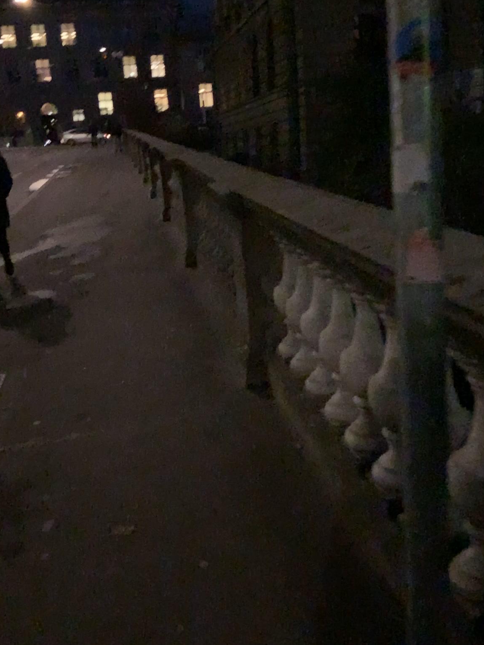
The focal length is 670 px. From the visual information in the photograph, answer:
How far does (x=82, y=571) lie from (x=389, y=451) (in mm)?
1091

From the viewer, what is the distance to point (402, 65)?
0.91m

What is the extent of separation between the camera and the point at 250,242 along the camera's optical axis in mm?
3498

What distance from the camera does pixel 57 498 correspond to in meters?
2.71

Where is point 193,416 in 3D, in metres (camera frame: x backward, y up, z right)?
(-3.33, -0.46, -0.24)

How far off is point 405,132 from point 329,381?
178cm

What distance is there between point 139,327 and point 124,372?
839 mm

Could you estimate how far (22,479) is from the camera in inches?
114

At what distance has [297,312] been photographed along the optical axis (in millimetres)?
2925

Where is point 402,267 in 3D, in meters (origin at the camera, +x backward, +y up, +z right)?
(-1.04, 0.09, 0.25)

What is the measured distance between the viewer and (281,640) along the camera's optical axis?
1.89 meters

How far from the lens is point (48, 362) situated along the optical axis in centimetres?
429

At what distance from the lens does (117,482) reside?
279 centimetres

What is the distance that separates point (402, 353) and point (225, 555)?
1430mm

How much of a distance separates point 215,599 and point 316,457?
30.4 inches

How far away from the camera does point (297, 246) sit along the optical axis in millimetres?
2685

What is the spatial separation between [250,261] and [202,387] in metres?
0.73

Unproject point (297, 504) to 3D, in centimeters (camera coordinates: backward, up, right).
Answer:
(-251, -67, 21)
